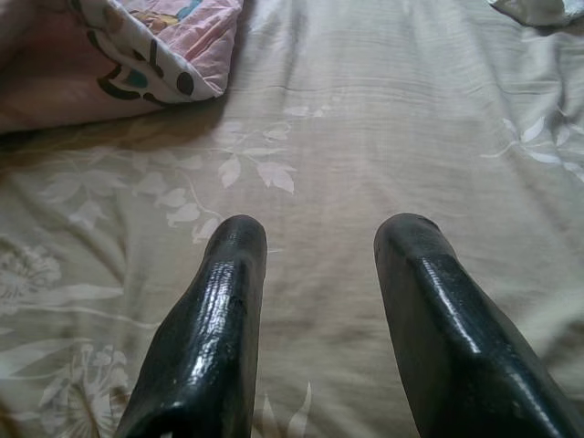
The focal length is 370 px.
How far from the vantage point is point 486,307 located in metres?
0.06

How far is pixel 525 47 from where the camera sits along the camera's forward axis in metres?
0.45

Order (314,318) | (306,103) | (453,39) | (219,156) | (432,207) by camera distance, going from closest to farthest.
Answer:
(314,318)
(432,207)
(219,156)
(306,103)
(453,39)

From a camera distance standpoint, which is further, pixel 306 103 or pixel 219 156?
pixel 306 103

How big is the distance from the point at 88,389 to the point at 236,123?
25.6 centimetres

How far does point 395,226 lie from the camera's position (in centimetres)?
9.4

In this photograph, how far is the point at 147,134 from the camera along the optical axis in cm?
36.0

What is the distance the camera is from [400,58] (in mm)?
434

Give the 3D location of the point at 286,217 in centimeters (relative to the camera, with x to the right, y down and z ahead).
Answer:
(-0.5, -0.2, 30.0)

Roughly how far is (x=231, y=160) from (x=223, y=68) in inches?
4.43

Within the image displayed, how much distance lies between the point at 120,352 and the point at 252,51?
350 millimetres

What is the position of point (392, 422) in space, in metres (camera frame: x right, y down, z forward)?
(0.060, 0.122, 0.221)

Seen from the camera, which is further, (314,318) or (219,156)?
(219,156)

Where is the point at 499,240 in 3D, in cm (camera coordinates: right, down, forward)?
(15.8, 1.6, 28.0)

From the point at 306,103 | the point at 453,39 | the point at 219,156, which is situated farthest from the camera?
the point at 453,39

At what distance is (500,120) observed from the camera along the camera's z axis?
1.183ft

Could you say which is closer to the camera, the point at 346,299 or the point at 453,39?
the point at 346,299

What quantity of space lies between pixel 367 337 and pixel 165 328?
201 millimetres

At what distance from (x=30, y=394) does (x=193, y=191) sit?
178mm

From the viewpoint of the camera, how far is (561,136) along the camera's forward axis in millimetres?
351

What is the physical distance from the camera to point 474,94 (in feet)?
1.27

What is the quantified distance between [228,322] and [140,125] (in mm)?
352

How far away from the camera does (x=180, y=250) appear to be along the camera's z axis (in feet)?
0.93
